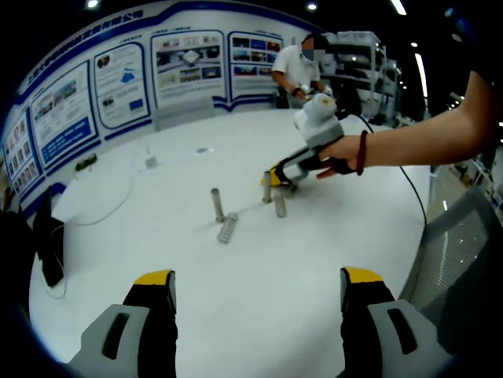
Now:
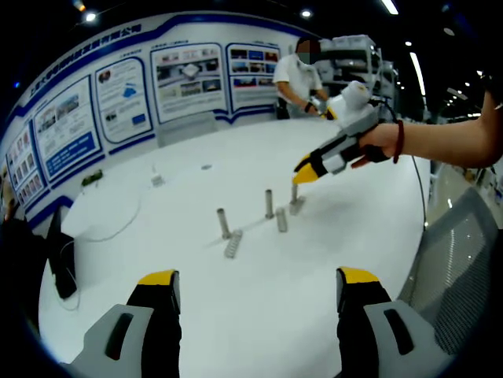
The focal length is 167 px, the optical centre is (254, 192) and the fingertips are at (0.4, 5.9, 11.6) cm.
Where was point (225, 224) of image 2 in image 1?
[219, 207]
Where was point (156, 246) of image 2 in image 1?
[147, 230]
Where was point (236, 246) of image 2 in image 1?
[231, 231]
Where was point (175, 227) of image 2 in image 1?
[167, 210]
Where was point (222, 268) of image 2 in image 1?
[215, 254]
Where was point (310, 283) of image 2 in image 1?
[310, 275]
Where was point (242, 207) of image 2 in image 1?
[238, 189]
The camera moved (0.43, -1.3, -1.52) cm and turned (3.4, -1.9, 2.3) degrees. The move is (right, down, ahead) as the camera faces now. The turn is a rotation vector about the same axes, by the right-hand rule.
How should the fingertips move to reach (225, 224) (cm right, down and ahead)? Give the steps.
Same point in image 1: (219, 207)
Lens distortion: small
With the camera's turn undone = (219, 207) rotated by (-3.4, 1.9, -2.3) degrees = (225, 218)
Shift in y = 218 - 224 = -6 px, too small to triangulate
Depth by eye ~ 26.1 cm
Right of the camera ~ -4.7 cm
Down from the camera ~ 5.1 cm
From the fingertips = (right, down, depth) - fingertips = (-4.7, 5.1, 26.1) - (0.4, 5.9, 11.6) = (-5.1, -0.8, 14.5) cm
Between the fingers? no
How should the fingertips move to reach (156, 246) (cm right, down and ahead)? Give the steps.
Same point in image 1: (147, 230)
Lens distortion: too large to triangulate
Depth by eye ~ 26.3 cm
Right of the camera ~ -18.4 cm
Down from the camera ~ 10.1 cm
From the fingertips = (right, down, depth) - fingertips = (-18.4, 10.1, 26.3) - (0.4, 5.9, 11.6) = (-18.8, 4.2, 14.7) cm
Between the fingers? no
